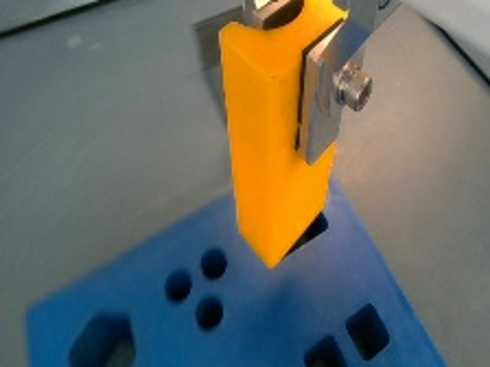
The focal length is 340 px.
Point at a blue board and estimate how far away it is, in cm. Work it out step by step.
Location: (138, 361)
Opposite edges: (29, 326), (421, 326)
Size in pixels = 421 - 29 = 392 px
True size ≈ 25.6 cm
Depth = focal length × true size / size in pixels = 340 × 25.6 / 392 = 22.2 cm
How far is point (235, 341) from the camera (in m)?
0.219
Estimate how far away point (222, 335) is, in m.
0.221
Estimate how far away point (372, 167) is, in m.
0.341
